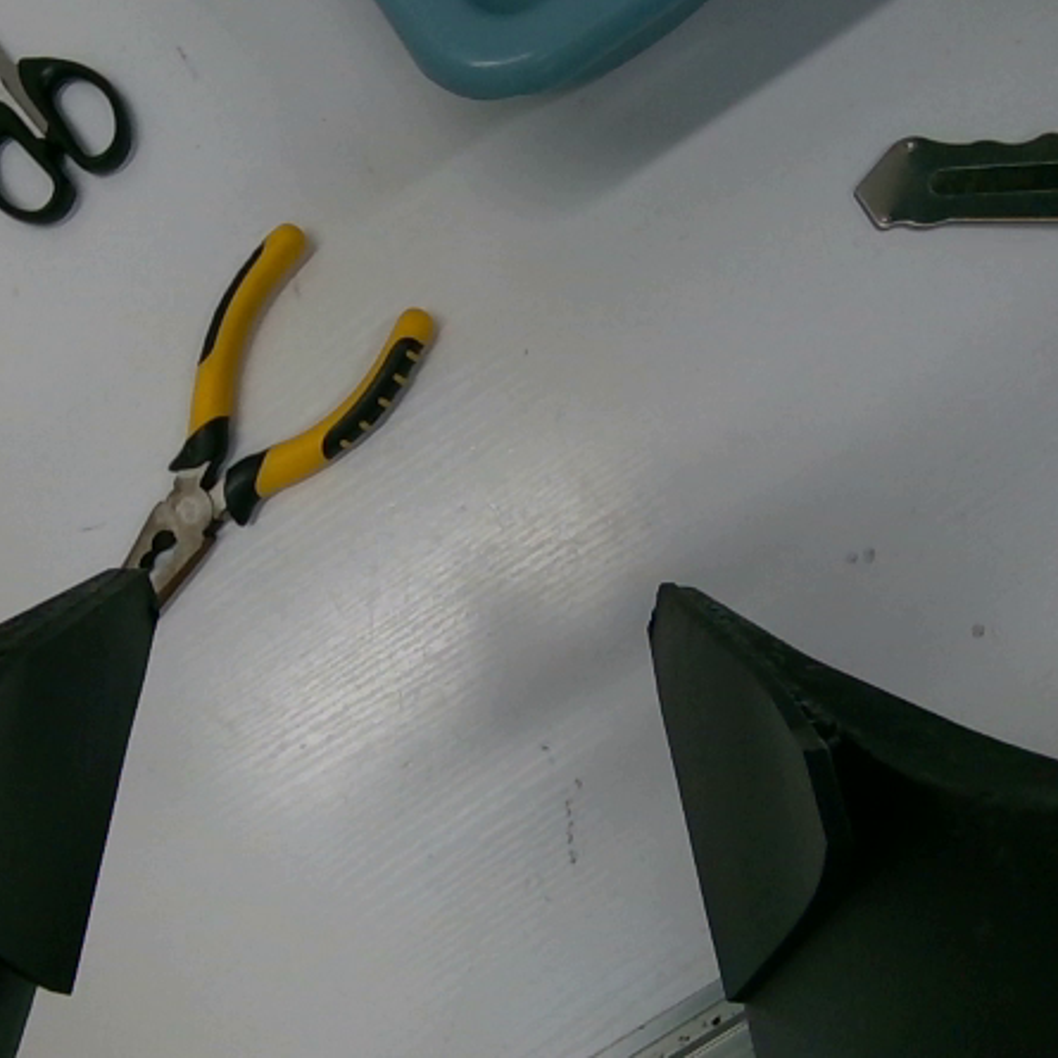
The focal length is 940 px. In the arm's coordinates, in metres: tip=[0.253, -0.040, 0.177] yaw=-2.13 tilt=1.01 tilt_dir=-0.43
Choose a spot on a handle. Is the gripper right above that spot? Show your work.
Handle: at (281, 464)
Spot straight below the gripper: (517, 605)
Gap right in the image ≈ -0.079 m
Gap up in the image ≈ 0.046 m
Image right, in the arm's axes = (cos(yaw), sin(yaw)) = (cos(-2.13), sin(-2.13)) = (-0.531, -0.848)
Image up, in the arm's axes = (-sin(yaw), cos(yaw)) = (0.848, -0.531)
Move = gap right × image right + gap up × image up = -0.079 × (-0.531, -0.848) + 0.046 × (0.848, -0.531) = (0.081, 0.043) m
Goal = tip + move = (0.253, -0.040) + (0.081, 0.043) = (0.334, 0.003) m
Length of the move = √(0.081² + 0.043²) = 0.092 m
Lined up (within 0.02 m)? 0.092 ≥ 0.02, so no
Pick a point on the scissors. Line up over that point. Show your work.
Scissors: at (34, 82)
Spot straight below the gripper: (517, 605)
Gap right in the image ≈ -0.185 m
Gap up in the image ≈ 0.199 m
Image right, in the arm's axes = (cos(yaw), sin(yaw)) = (cos(-2.13), sin(-2.13)) = (-0.531, -0.848)
Image up, in the arm's axes = (-sin(yaw), cos(yaw)) = (0.848, -0.531)
Move = gap right × image right + gap up × image up = -0.185 × (-0.531, -0.848) + 0.199 × (0.848, -0.531) = (0.267, 0.051) m
Goal = tip + move = (0.253, -0.040) + (0.267, 0.051) = (0.520, 0.011) m
Length of the move = √(0.267² + 0.051²) = 0.272 m
Lined up to begin with (within 0.02 m)? 0.272 ≥ 0.02, so no
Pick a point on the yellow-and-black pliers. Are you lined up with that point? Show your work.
Yellow-and-black pliers: at (212, 493)
Spot straight below the gripper: (517, 605)
Gap right in the image ≈ -0.105 m
Gap up in the image ≈ 0.038 m
Image right, in the arm's axes = (cos(yaw), sin(yaw)) = (cos(-2.13), sin(-2.13)) = (-0.531, -0.848)
Image up, in the arm's axes = (-sin(yaw), cos(yaw)) = (0.848, -0.531)
Move = gap right × image right + gap up × image up = -0.105 × (-0.531, -0.848) + 0.038 × (0.848, -0.531) = (0.088, 0.069) m
Goal = tip + move = (0.253, -0.040) + (0.088, 0.069) = (0.341, 0.029) m
Length of the move = √(0.088² + 0.069²) = 0.112 m
Lined up (within 0.02 m)? 0.112 ≥ 0.02, so no
